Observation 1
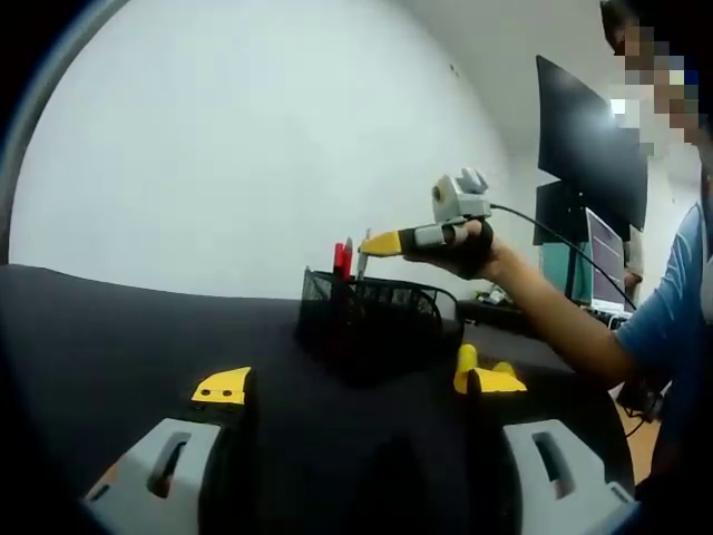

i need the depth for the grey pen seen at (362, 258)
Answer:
Looks like 28.9 centimetres.
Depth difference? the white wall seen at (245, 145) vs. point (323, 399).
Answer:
by 27.7 centimetres
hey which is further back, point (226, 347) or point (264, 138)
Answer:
Point (264, 138) is further.
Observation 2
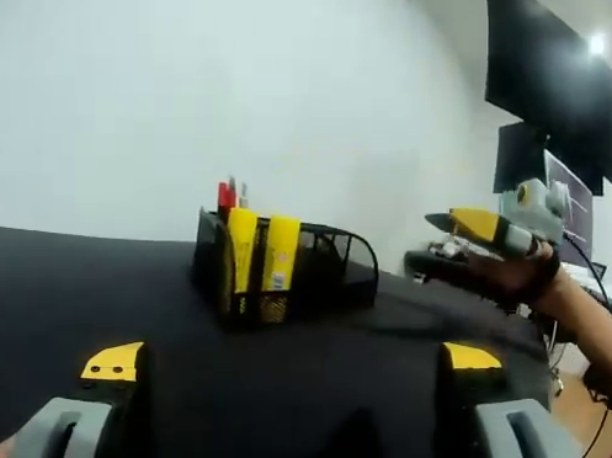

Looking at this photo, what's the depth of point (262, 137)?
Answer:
66.1 centimetres from the camera.
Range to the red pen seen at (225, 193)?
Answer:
The camera is 27.1 centimetres from the red pen seen at (225, 193).
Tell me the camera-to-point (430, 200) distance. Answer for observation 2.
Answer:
Approximately 134.8 centimetres.
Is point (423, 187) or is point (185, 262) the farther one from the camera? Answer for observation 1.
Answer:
Point (423, 187) is farther.
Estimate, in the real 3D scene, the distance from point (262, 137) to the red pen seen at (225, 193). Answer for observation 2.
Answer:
They're about 44.2 centimetres apart.
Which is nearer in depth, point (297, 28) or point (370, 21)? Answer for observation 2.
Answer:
Looks like point (297, 28).
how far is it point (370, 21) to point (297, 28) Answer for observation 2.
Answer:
Looks like 44.4 centimetres.
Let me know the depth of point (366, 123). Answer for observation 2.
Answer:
The depth is 90.5 centimetres.
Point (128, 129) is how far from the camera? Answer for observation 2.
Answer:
Maybe 43.7 centimetres.
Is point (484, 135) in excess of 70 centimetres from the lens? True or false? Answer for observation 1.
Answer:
true
